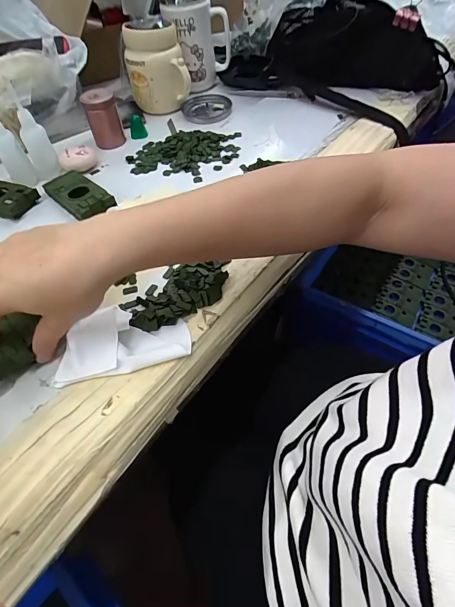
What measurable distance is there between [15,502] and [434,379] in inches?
11.61

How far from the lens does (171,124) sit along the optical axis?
1.735ft

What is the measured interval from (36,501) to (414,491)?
230 mm

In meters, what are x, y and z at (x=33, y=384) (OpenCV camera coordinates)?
(-0.160, 0.067, 0.286)

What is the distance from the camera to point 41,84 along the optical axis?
47.5 centimetres

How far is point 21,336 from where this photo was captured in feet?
0.95

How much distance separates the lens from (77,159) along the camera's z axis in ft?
1.50

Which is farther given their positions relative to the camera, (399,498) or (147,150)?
(147,150)

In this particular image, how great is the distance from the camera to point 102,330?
29.2cm

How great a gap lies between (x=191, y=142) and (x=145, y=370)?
1.113 feet

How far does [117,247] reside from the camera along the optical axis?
218mm

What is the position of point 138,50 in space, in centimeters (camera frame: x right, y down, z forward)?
(-12.5, -35.6, 48.8)

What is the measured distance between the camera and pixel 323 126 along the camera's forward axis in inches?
21.03

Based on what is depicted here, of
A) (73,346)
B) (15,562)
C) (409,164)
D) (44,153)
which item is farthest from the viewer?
(44,153)

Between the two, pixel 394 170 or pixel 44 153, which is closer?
pixel 394 170

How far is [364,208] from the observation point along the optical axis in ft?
0.88

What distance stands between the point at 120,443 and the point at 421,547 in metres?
0.20

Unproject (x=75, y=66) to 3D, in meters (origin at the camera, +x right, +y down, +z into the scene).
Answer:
(-0.218, -0.340, 0.497)

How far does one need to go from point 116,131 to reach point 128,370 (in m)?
0.37

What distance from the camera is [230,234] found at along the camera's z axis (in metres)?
0.25

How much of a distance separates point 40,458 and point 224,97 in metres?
0.56

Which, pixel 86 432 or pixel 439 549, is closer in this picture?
pixel 439 549

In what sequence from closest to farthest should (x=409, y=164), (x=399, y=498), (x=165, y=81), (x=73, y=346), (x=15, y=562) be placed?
(x=399, y=498)
(x=15, y=562)
(x=409, y=164)
(x=73, y=346)
(x=165, y=81)
